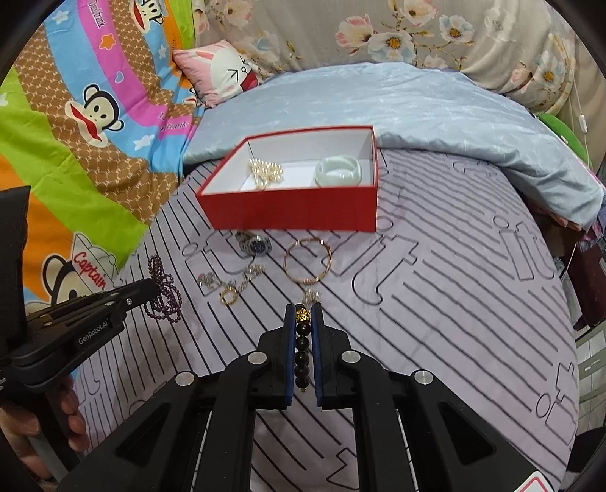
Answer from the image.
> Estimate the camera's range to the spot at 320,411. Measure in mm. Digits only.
164
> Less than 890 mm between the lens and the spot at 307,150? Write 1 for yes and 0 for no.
1
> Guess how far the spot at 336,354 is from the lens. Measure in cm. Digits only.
7.6
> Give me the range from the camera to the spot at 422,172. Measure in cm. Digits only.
32.7
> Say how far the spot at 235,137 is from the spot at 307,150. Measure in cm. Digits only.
19.8
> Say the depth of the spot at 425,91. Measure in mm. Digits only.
565
